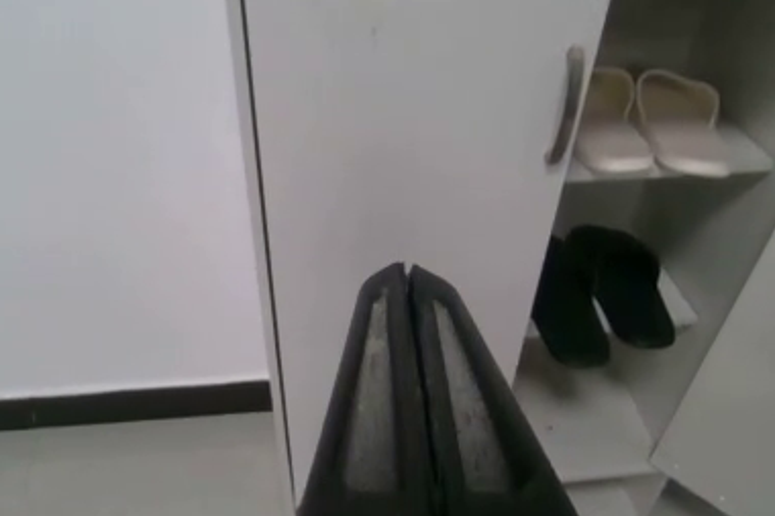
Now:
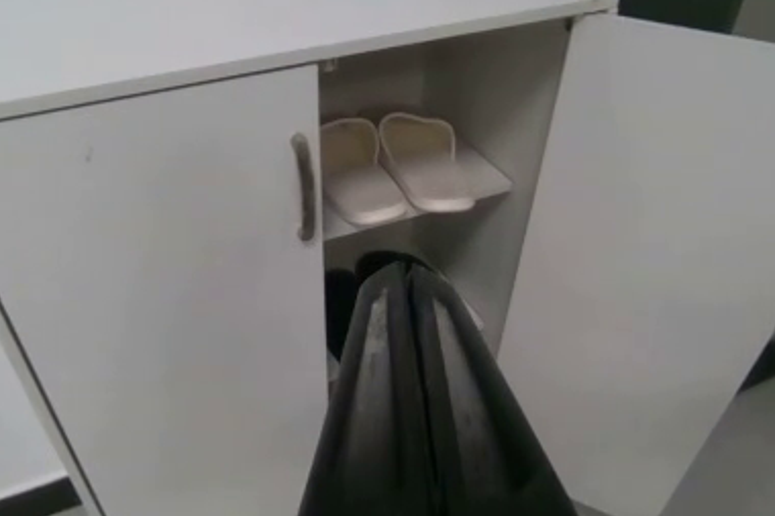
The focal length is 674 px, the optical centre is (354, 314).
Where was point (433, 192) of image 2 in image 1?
[687, 152]
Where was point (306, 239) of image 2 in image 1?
[552, 163]
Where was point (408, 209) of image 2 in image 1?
[654, 166]
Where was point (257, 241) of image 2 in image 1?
[506, 156]
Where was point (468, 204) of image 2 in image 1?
[723, 172]
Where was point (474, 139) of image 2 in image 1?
[738, 112]
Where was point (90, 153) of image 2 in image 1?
[381, 29]
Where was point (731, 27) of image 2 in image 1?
out of view
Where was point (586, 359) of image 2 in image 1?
out of view
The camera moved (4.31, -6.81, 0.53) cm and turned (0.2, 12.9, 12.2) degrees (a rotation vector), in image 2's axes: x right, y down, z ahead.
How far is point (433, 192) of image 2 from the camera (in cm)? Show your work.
In image 1: (687, 152)
Lens distortion: small
With the camera's turn undone = (687, 152) rotated by (-0.2, -12.9, -12.2) degrees = (478, 120)
Parallax in y = 120 - 192 = -72 px
Pixels from centre = 120 - 314 = -194 px
Depth = (focal length × move down - pixels from centre × move ahead) / parallax = (674 × (-6.81) - (-194) × 0.53) / (-72) = (-4589.94 - (-102.82)) / (-72) = -4487.12 / (-72) = 62.3 cm
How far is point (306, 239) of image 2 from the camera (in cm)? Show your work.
In image 1: (552, 163)
Lens distortion: small
With the camera's turn undone = (552, 163) rotated by (-0.2, -12.9, -12.2) degrees = (362, 149)
Parallax in y = 149 - 239 = -90 px
Pixels from centre = 149 - 314 = -165 px
Depth = (focal length × move down - pixels from centre × move ahead) / parallax = (674 × (-6.81) - (-165) × 0.53) / (-90) = (-4589.94 - (-87.45)) / (-90) = -4502.49 / (-90) = 50.0 cm
